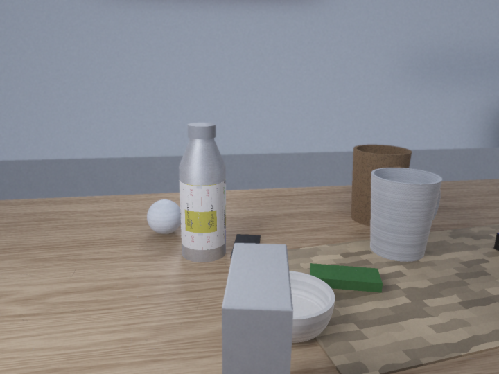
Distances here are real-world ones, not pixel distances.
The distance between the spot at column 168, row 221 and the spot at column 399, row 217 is 268 millimetres.
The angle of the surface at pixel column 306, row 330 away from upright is 12°.
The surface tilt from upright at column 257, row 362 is 0°.
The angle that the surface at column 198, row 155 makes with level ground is 67°.
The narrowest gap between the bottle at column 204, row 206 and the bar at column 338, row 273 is 100 millimetres.
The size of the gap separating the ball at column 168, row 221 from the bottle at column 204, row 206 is 33 millimetres.
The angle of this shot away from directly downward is 74°.
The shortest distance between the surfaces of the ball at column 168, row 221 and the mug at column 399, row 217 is 232 millimetres.
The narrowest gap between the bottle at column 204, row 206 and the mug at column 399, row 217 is 164 millimetres.
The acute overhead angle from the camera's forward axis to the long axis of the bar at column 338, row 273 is 82°.
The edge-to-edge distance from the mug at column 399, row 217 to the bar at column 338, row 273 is 48 millimetres.
